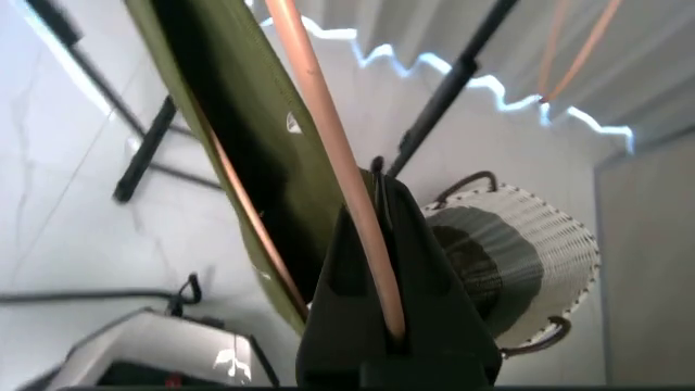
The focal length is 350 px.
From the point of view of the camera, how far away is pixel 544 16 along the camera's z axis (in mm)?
1077

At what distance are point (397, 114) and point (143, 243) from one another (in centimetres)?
93.8

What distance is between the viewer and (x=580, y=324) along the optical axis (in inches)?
44.81

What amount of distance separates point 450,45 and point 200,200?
102.0 cm

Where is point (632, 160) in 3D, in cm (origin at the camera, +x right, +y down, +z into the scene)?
(102.6, -12.3, 123.7)

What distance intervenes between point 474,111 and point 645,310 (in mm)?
846

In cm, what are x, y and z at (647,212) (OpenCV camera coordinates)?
(98.4, 5.8, 112.6)

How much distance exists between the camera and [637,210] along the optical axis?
115.8cm

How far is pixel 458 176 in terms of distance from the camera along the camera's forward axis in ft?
4.13

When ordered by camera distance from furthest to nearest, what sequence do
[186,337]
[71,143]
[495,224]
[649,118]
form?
[649,118] > [71,143] > [495,224] > [186,337]

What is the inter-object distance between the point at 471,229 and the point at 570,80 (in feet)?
2.49

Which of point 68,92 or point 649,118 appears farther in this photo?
point 649,118

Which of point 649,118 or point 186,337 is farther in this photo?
point 649,118

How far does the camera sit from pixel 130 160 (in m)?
1.08

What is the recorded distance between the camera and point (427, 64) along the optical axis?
1.38 metres

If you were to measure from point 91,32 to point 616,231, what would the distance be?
6.380ft

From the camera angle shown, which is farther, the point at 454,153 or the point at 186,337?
the point at 454,153

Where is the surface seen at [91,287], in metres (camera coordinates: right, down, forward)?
(-0.699, 0.256, 0.955)

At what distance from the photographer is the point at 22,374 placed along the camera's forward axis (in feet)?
2.84

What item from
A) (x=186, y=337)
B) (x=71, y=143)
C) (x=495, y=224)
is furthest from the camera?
(x=71, y=143)

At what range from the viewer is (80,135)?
1.08 m

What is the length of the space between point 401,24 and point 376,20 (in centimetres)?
9.8

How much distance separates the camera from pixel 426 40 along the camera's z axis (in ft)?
4.01
